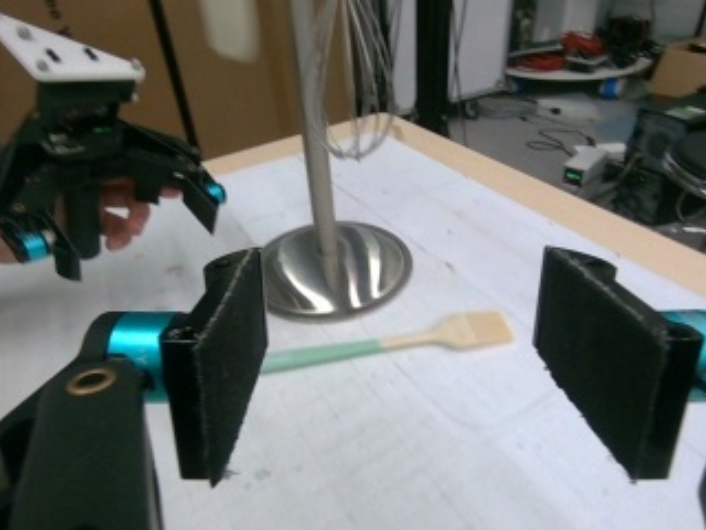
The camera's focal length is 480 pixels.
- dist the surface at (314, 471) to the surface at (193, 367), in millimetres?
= 231
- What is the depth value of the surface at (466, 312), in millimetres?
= 374
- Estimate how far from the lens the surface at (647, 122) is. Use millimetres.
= 1490
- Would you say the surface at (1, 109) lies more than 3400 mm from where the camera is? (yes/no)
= no
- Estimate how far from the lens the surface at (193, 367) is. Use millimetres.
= 69
